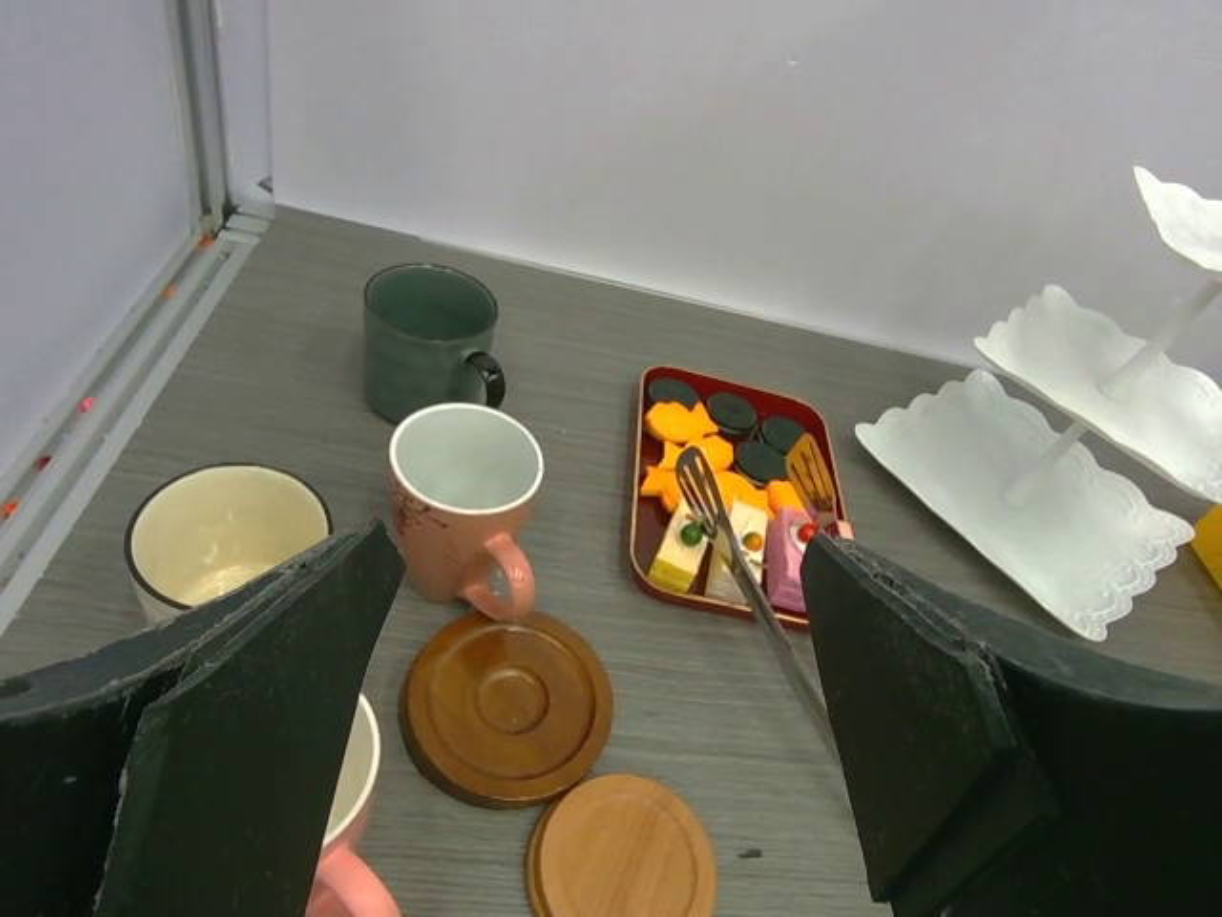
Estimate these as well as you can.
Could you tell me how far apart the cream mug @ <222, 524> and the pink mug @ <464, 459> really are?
13.2 cm.

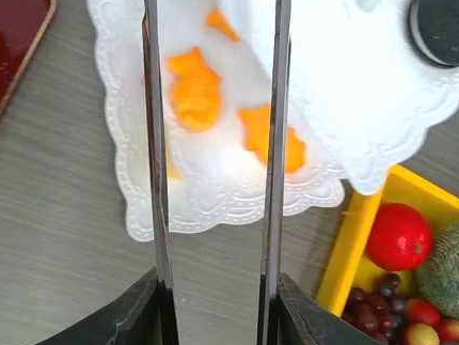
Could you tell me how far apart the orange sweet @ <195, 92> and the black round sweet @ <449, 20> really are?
16.0 cm.

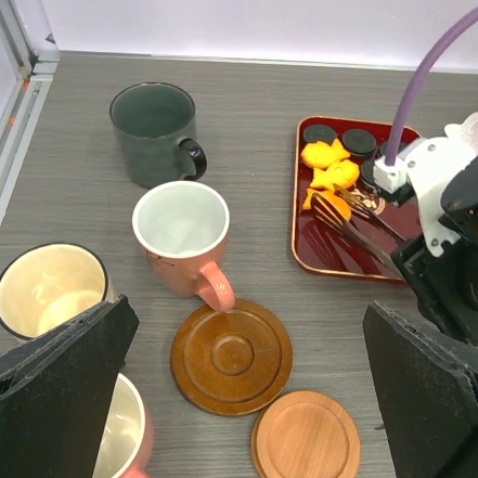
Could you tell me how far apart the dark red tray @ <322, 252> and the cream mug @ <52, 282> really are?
27.2 cm.

